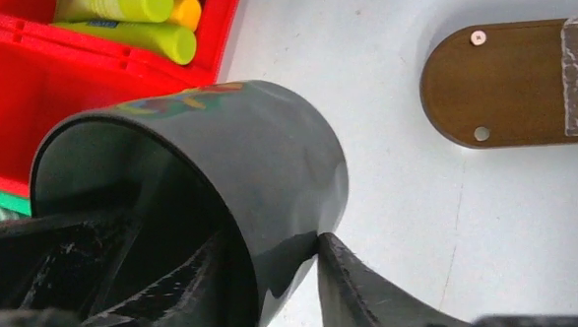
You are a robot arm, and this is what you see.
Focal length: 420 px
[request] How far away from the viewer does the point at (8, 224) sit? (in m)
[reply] Approx. 0.127 metres.
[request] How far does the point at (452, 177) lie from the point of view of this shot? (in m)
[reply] Approx. 0.368 metres.
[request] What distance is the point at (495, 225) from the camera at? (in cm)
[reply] Approx. 36.1 centimetres.
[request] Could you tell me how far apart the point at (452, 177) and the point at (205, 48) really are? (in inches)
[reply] Approx. 9.2 inches.
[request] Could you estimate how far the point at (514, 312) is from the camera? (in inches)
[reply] Approx. 13.8 inches.
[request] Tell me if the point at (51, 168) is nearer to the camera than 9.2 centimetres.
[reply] No.
